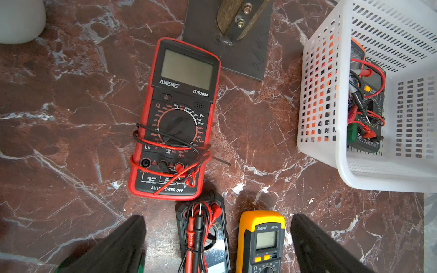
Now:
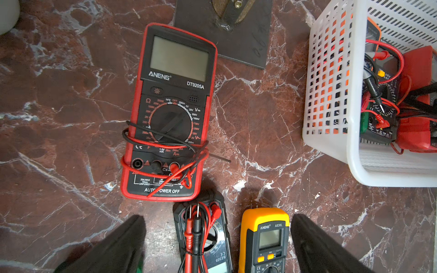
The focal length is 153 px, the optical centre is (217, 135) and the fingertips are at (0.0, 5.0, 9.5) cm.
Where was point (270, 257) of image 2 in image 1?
[266, 258]
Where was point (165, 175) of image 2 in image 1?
[170, 174]
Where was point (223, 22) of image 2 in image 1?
[226, 38]
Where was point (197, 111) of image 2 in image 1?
[202, 116]
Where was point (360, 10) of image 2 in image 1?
[345, 34]
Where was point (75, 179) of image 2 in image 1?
[84, 176]
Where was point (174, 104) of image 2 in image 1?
[181, 109]
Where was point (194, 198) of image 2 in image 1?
[196, 197]
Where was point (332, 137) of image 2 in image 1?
[323, 144]
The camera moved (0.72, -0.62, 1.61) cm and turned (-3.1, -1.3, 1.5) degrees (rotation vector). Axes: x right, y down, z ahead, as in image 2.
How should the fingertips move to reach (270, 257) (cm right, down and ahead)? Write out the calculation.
Match in image 1: (266, 258)
Lens distortion: small
Without the rotation = (266, 258) rotated by (3.1, 1.3, -1.5) degrees = (271, 244)
Disparity in y = 244 − 257 = -13 px
Pixels from centre = 244 − 135 = 109 px
Depth = (focal length × move down − pixels from centre × move ahead) ÷ disparity = (153 × (-0.62) − 109 × 1.61) ÷ (-13) = (-94.86 − 175.49) ÷ (-13) = -270.35 ÷ (-13) = 20.8 cm
Right of the camera ≈ 7.2 cm
Down from the camera ≈ 15.5 cm
From the fingertips = (right, down, depth) − fingertips = (7.2, 15.5, 20.8) − (0.0, 5.0, 9.5) = (7.2, 10.5, 11.3) cm
Between the fingers? no
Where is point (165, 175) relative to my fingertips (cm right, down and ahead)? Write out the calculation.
Match in image 1: (170, 174)
Lens distortion: small
Without the rotation = (170, 174) rotated by (3.1, 1.3, -1.5) degrees = (175, 166)
Disparity in x = 175 − 165 = 10 px
Pixels from centre = 175 − 217 = -42 px
Depth = (focal length × move right − pixels from centre × move ahead) ÷ disparity = (153 × 0.72 − (-42) × 1.61) ÷ 10 = (110.16 − (-67.62)) ÷ 10 = 177.78 ÷ 10 = 17.8 cm
Right of the camera ≈ -6.1 cm
Down from the camera ≈ 4.3 cm
From the fingertips = (right, down, depth) − fingertips = (-6.1, 4.3, 17.8) − (0.0, 5.0, 9.5) = (-6.1, -0.7, 8.3) cm
Between the fingers? no
